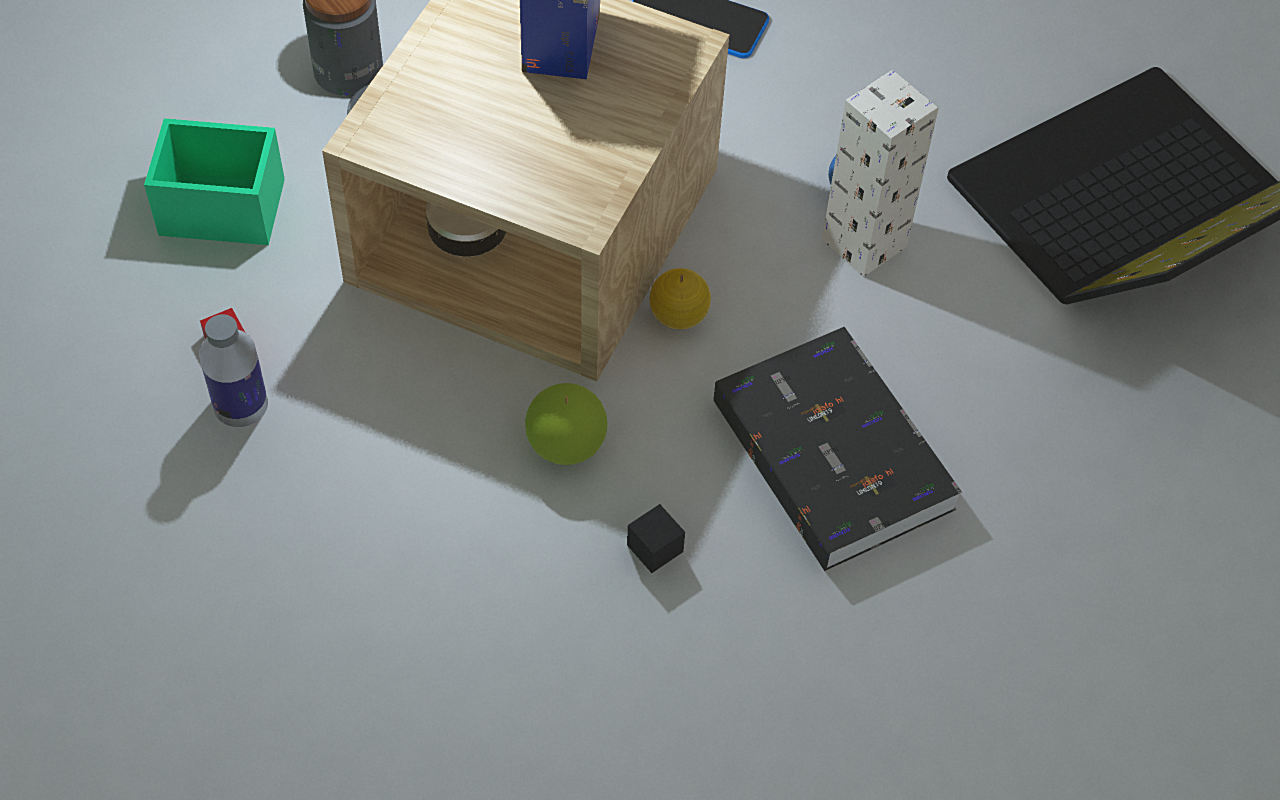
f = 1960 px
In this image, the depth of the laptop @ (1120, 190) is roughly 2.15 metres.
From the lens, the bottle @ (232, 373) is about 1.89 metres away.
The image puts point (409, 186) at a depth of 1.87 metres.
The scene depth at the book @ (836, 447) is 1.93 metres.
